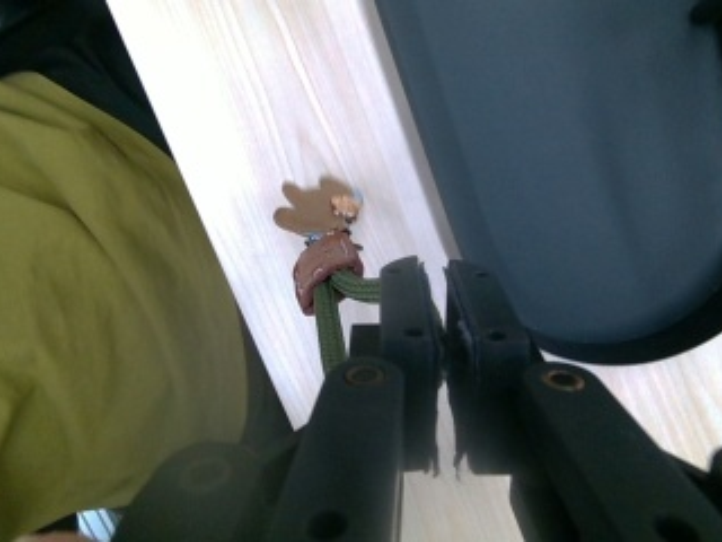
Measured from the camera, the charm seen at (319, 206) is 10 inches away.
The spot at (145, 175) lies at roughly 13 inches from the camera.
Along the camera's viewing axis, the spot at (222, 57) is 10 inches out.
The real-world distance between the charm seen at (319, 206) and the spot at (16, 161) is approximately 8 inches.
